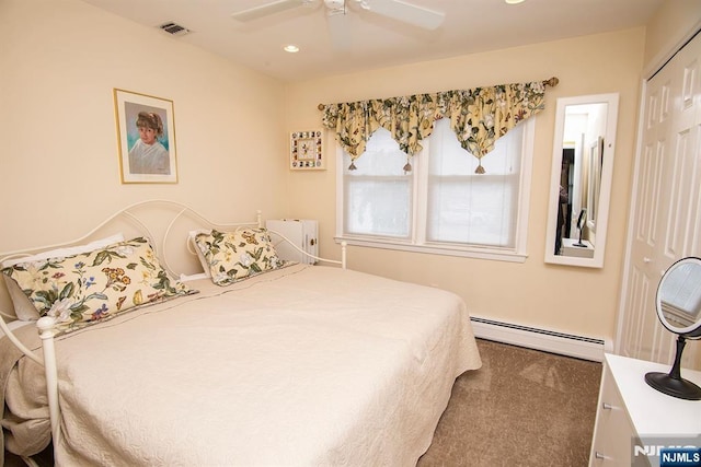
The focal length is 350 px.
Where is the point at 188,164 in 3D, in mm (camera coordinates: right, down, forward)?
(-1325, -566, 2861)

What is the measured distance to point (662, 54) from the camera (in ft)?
6.52

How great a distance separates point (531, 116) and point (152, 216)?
3031 mm

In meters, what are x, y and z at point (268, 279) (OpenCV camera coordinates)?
(-0.61, 0.35, 2.62)

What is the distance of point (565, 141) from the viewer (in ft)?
8.76

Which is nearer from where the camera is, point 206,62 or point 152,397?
point 152,397

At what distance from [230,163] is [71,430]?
2402mm

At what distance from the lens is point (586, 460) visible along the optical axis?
1721mm

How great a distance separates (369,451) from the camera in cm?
117

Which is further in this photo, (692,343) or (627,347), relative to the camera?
(627,347)

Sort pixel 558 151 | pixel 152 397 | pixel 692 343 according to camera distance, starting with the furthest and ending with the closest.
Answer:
pixel 558 151 → pixel 692 343 → pixel 152 397

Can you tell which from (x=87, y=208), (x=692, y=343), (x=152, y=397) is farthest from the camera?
(x=87, y=208)

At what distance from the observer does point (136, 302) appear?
1981mm

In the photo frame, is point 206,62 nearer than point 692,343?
No

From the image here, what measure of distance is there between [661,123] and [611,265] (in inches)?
42.5

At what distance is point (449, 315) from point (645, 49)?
2283 mm

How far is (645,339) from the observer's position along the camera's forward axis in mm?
2031

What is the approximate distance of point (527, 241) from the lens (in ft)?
9.46

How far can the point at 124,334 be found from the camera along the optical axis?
1.65 m

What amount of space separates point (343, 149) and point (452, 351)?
2312mm

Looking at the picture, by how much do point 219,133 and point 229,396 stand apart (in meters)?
2.52

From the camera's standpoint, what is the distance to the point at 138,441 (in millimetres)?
1037

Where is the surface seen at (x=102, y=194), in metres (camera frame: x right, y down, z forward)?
(-1.65, -0.26, 2.31)
